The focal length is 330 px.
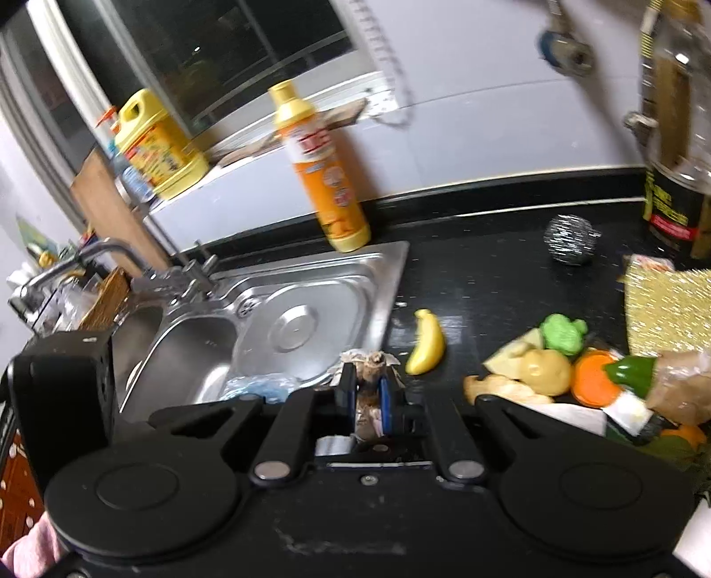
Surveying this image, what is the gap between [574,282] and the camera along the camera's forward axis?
0.932 feet

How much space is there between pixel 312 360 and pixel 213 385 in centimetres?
40.0

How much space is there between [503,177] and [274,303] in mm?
364

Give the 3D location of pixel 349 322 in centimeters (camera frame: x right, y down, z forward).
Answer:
(-2.2, 3.1, 39.0)

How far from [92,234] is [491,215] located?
108.0 cm

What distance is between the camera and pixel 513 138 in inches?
13.04

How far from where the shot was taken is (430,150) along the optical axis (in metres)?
0.377

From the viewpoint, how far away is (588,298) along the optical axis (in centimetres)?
26.6

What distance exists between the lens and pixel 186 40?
417 mm

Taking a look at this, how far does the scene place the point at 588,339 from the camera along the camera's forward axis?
0.233 metres

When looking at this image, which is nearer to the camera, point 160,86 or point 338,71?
point 338,71

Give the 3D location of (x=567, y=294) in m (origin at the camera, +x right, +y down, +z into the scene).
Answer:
(0.193, -0.001, 0.280)

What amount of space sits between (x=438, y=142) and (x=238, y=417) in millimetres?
380

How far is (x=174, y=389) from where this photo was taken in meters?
0.601

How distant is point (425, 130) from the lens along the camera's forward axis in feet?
1.174

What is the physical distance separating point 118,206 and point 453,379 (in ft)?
2.629

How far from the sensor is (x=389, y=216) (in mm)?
457

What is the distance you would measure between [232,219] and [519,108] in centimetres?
50.4

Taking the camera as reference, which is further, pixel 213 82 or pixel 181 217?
pixel 181 217

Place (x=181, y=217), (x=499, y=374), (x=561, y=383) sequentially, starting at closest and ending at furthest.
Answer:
(x=561, y=383), (x=499, y=374), (x=181, y=217)

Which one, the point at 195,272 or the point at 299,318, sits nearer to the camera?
the point at 299,318

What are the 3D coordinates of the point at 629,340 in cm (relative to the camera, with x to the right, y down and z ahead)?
(22.6, 3.9, 22.0)

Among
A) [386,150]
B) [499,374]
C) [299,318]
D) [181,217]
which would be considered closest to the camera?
[499,374]
